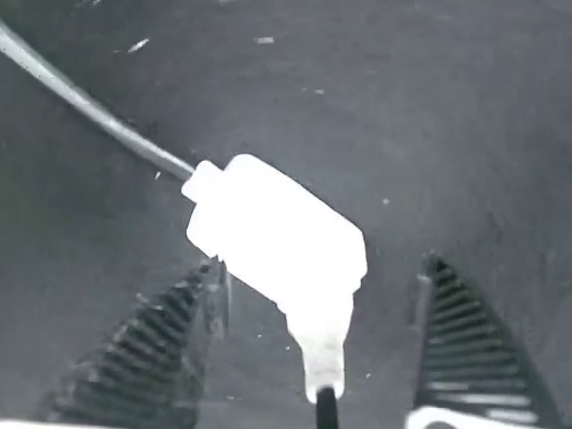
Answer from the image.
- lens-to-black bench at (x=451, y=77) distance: 138 mm.
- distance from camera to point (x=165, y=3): 129 mm.
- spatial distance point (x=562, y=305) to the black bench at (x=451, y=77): 91 mm.
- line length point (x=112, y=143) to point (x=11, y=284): 69 mm.
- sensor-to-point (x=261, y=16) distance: 131 mm.
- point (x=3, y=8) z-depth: 130 mm.
